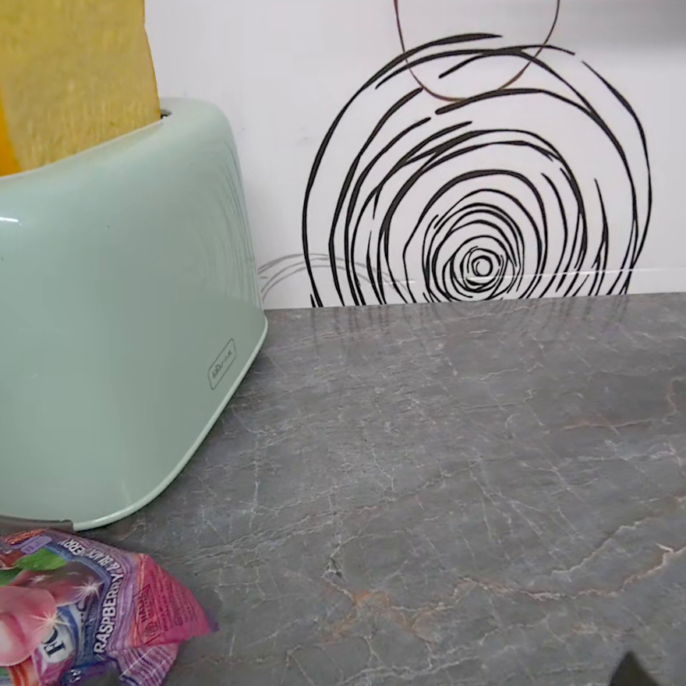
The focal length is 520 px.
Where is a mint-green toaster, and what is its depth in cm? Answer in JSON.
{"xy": [48, 307], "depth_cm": 20.8}
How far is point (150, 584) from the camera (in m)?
0.22
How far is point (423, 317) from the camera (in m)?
0.45
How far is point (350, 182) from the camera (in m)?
0.45
